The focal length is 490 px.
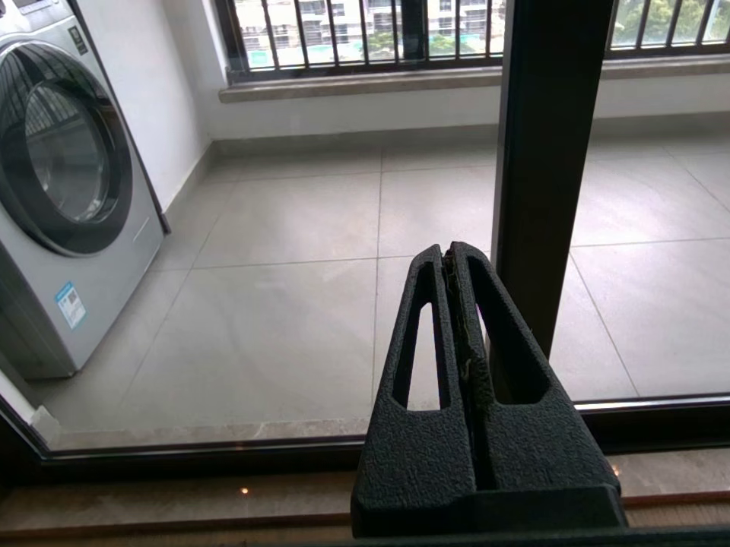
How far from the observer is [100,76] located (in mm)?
1303

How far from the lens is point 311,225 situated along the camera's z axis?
1715 mm

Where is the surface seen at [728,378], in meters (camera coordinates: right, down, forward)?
(0.889, 0.258, 1.101)

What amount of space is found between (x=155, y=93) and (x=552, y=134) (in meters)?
1.526

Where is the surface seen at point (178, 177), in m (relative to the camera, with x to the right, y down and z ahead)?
(-0.672, -0.351, 1.834)

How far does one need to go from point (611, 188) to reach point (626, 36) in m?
0.812

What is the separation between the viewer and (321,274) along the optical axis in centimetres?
151.6

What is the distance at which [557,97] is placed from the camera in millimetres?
531

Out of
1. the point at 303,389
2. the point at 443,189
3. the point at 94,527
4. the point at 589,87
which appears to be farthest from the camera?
the point at 443,189

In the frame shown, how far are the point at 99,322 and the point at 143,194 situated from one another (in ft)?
1.364

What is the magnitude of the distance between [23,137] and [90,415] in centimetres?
61.5

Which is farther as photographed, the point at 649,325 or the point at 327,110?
the point at 327,110

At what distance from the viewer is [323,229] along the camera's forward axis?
5.556ft

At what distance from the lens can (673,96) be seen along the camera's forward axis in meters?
1.951

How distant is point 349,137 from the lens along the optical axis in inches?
86.72

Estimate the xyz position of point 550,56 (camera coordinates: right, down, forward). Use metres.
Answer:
(0.201, -0.235, 0.508)

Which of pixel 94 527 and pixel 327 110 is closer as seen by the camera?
pixel 94 527

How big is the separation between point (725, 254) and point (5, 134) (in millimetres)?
1872

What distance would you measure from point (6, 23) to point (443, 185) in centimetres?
131.0

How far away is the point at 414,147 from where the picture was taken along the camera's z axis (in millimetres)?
2083

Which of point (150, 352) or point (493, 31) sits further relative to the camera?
point (493, 31)

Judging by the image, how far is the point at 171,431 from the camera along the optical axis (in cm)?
108.0

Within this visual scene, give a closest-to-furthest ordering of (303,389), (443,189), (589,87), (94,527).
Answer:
(589,87), (94,527), (303,389), (443,189)
